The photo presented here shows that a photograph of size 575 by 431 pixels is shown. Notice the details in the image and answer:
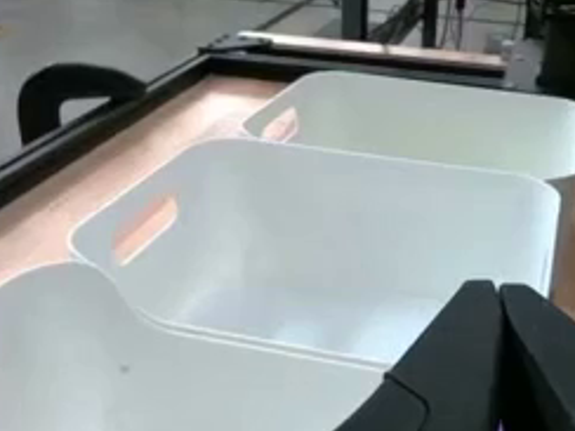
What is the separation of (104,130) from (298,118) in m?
0.198

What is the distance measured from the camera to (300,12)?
360.3 cm

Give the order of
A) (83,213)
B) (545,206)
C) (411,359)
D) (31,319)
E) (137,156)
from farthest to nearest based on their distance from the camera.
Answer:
(137,156) > (83,213) > (545,206) > (31,319) > (411,359)

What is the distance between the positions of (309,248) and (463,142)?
0.486 ft

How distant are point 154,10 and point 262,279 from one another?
3.975m

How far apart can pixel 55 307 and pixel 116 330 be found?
24 mm

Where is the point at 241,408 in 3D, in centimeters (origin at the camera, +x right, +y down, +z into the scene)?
(-1.6, 7.4, 30.6)

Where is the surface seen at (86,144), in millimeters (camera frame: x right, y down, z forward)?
(-150, -55, 625)

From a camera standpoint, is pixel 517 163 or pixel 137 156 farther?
pixel 137 156

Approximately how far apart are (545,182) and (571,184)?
0.021 metres

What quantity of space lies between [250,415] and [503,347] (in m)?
0.234

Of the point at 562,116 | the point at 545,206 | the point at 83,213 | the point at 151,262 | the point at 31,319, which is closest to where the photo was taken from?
the point at 31,319

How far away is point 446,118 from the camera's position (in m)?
0.511

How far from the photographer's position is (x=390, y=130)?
53.2cm

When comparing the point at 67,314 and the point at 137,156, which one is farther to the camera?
the point at 137,156

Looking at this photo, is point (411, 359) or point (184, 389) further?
point (184, 389)

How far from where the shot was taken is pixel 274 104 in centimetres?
48.5

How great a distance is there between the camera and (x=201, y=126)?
674mm

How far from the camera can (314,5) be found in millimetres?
3740

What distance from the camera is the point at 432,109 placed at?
0.513 m

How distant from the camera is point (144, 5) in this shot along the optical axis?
14.176 feet

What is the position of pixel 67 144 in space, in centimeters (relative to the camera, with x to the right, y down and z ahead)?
(-15.9, -5.3, 60.7)

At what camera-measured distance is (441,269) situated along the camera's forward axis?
40.6cm
